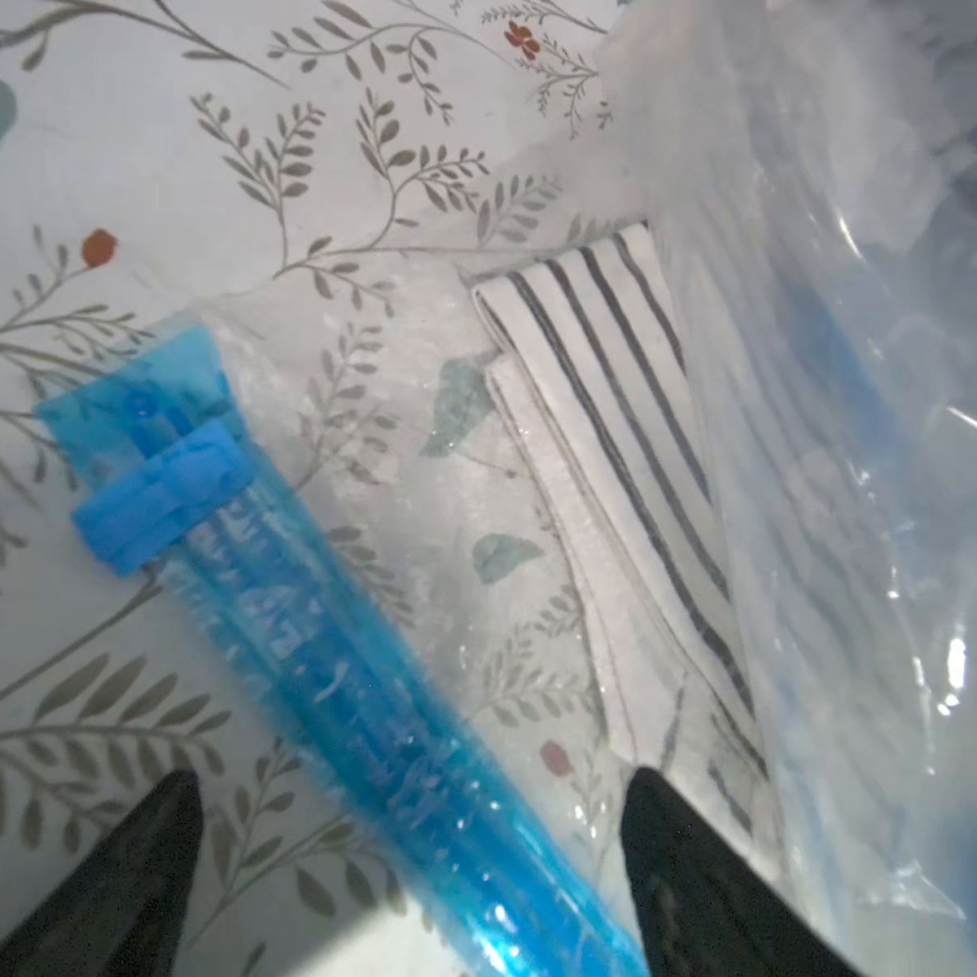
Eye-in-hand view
I'm curious how wide the blue slider clip located at (164, 494) is. Give it in inches.
=> 0.6 inches.
The blue slider clip located at (164, 494) is how far from the camera (inches)?
=> 4.0 inches.
